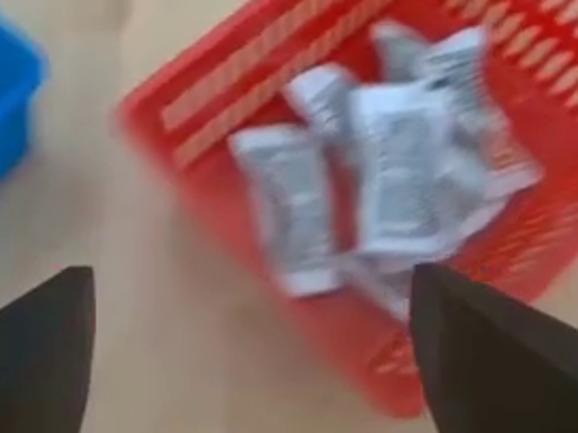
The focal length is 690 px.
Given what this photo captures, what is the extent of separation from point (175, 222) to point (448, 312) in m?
0.154

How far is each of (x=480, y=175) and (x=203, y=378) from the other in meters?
0.116

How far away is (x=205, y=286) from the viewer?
9.19 inches

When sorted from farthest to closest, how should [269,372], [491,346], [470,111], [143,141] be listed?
1. [470,111]
2. [269,372]
3. [143,141]
4. [491,346]

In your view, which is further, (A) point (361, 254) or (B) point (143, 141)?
(A) point (361, 254)

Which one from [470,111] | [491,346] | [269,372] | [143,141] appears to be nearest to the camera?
[491,346]

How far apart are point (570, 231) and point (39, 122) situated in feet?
0.587

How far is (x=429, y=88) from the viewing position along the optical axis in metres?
0.247

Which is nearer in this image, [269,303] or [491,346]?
[491,346]

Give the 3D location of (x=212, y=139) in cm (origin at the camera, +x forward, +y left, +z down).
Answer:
(23.9, 2.7, -2.7)

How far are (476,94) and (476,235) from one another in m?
0.050

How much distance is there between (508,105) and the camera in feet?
0.876

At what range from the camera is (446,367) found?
0.325ft

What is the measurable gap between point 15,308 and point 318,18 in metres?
0.177

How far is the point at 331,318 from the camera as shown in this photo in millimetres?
232

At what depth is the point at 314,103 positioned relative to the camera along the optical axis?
245 mm

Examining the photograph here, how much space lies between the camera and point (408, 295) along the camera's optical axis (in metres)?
0.233

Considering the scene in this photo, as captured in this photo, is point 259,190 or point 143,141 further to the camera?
point 259,190

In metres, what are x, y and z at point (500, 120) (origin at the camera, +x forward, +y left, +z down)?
(0.253, -0.073, -0.034)

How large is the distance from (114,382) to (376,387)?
8.9 centimetres

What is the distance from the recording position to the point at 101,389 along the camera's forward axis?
22.1 centimetres

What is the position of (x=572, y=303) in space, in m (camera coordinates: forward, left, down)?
(0.246, -0.093, 0.029)

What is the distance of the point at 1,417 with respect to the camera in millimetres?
64
